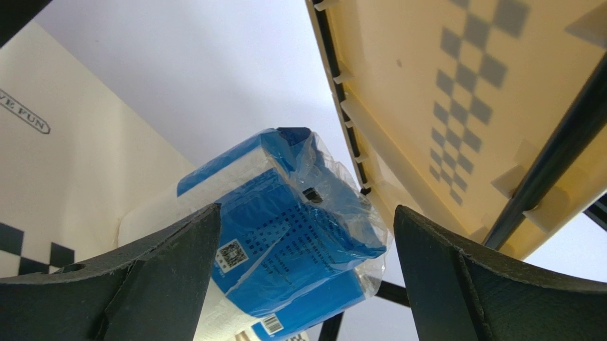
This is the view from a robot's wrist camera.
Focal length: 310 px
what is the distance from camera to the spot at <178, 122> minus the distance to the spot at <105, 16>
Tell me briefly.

It's 14.3cm farther away.

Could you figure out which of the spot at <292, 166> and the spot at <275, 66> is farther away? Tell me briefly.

The spot at <275, 66>, I'd say.

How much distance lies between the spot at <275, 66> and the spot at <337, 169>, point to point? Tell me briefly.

Somewhere around 31.8cm.

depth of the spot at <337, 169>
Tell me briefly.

It's 25.2cm away.

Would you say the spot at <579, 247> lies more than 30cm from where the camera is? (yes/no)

Yes

